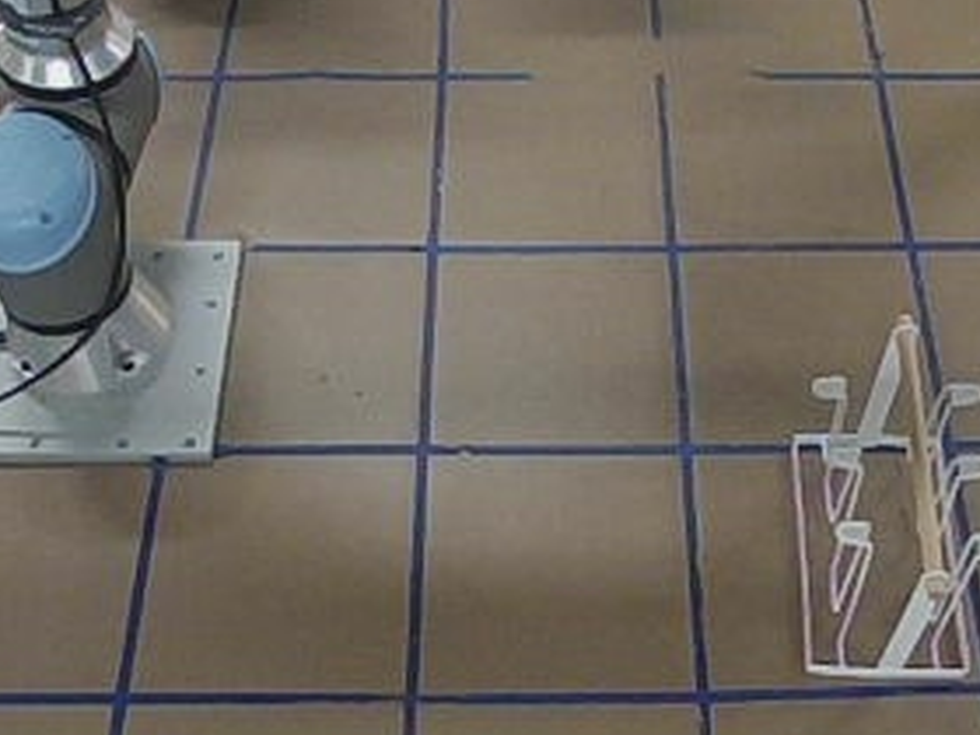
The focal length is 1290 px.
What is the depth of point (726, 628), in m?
1.093
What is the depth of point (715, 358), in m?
1.232
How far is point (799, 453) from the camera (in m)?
1.174
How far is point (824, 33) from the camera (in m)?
1.454
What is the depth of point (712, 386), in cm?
121.5
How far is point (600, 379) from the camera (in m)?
1.223
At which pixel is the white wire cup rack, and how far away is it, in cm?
(883, 572), 111.7 cm
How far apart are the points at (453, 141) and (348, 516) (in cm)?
46.3
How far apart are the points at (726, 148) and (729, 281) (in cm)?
18.2
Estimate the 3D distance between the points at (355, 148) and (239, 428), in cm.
36.3
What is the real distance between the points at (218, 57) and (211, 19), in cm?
6.1
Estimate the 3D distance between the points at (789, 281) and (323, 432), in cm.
47.9
